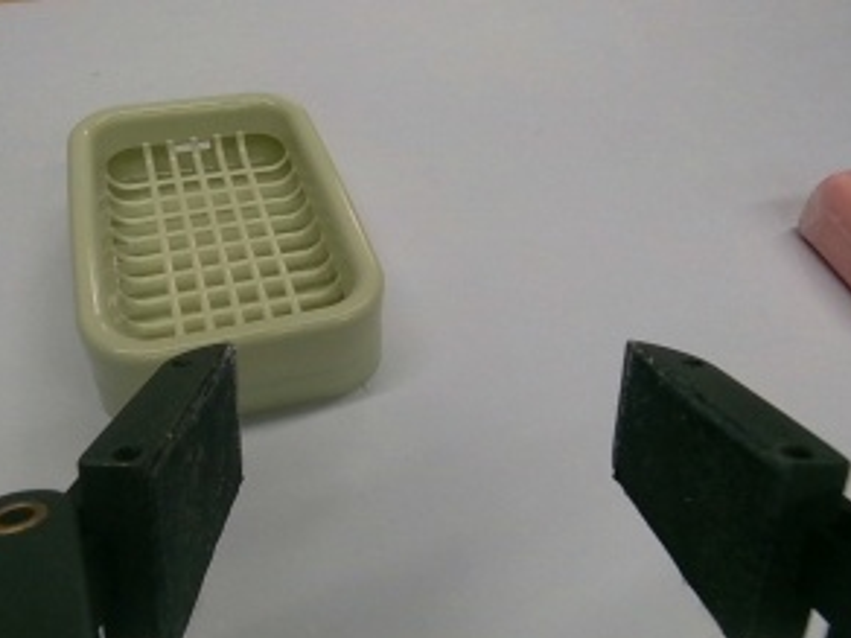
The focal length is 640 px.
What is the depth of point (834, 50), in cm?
37.1
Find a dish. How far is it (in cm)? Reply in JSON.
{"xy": [222, 243], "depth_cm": 21.0}
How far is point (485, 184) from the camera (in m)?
0.27
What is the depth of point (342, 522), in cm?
16.8
